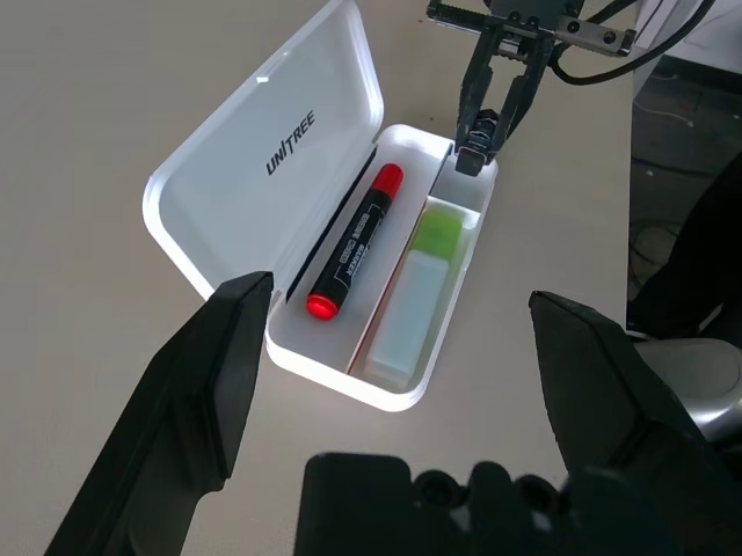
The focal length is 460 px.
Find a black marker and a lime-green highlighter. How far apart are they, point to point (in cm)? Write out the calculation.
Black marker: at (361, 241), depth ≈ 26.6 cm
Lime-green highlighter: at (417, 292), depth ≈ 25.9 cm
Offset across the image ≈ 4.4 cm
Depth offset = 26.6 − 25.9 = 0.7 cm
Straight-line distance = √(offset across the image² + depth offset²) = √(4.4² + 0.7²) = 4.5 cm
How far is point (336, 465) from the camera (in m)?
0.061
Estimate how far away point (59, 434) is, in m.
0.206
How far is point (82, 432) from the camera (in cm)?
20.7
